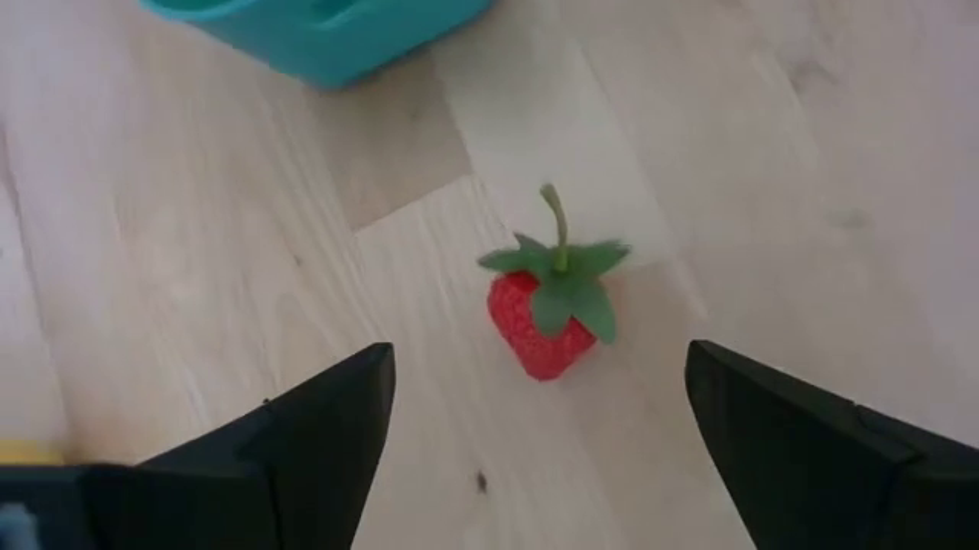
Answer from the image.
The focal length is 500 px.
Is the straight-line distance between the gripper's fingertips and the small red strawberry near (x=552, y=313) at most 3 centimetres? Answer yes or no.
Yes

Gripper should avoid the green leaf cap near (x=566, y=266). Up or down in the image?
Down

